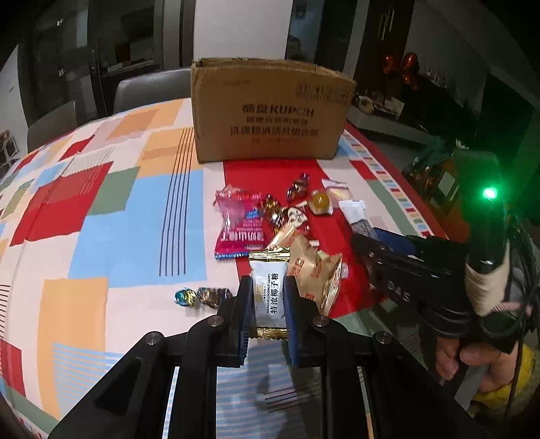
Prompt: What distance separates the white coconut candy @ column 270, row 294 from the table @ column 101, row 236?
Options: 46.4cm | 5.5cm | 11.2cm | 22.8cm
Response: 22.8cm

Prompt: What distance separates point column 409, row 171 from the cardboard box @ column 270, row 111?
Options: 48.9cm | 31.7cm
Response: 48.9cm

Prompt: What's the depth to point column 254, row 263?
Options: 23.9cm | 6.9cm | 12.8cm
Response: 12.8cm

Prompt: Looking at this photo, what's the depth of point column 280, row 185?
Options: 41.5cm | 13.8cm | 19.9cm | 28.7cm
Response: 28.7cm

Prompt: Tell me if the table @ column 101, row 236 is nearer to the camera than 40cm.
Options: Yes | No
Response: Yes

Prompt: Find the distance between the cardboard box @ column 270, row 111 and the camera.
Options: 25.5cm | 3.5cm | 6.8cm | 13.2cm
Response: 25.5cm

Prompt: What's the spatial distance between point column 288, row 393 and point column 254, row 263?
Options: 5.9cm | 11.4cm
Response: 11.4cm

